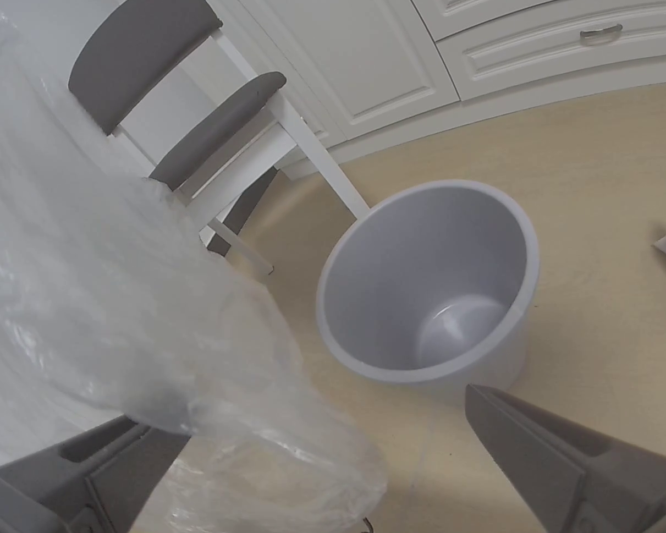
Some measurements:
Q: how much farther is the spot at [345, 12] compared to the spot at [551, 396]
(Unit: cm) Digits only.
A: 26
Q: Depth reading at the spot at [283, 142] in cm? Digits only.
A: 34
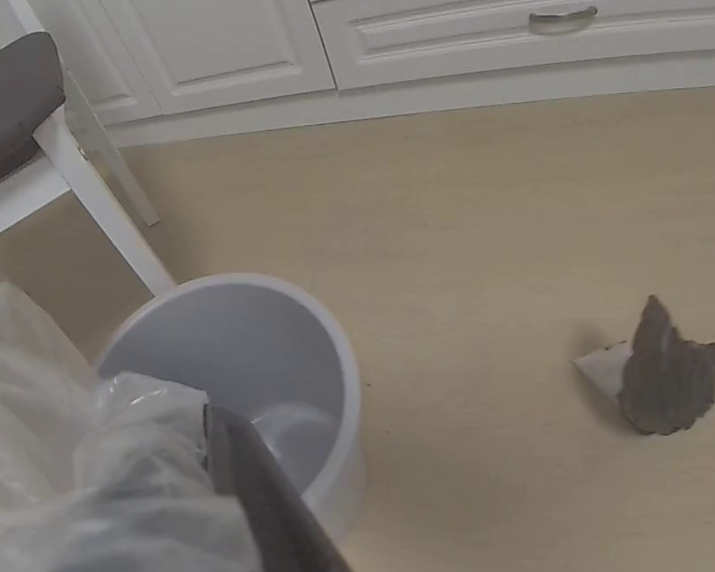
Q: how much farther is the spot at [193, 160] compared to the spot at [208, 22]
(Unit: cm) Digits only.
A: 22
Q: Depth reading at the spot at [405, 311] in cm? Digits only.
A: 62
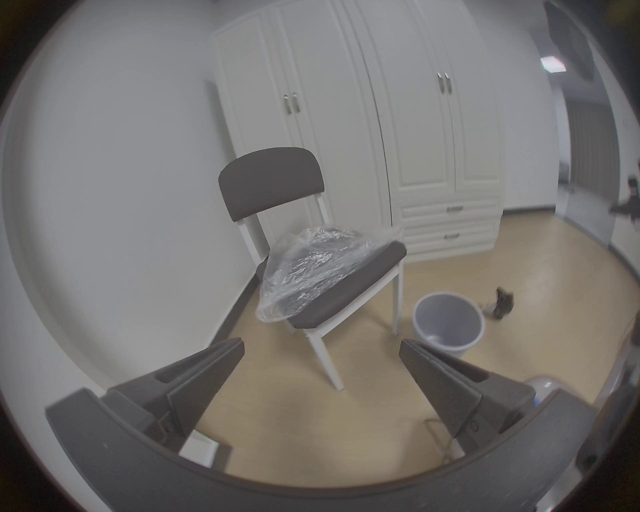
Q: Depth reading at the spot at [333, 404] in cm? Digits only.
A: 50
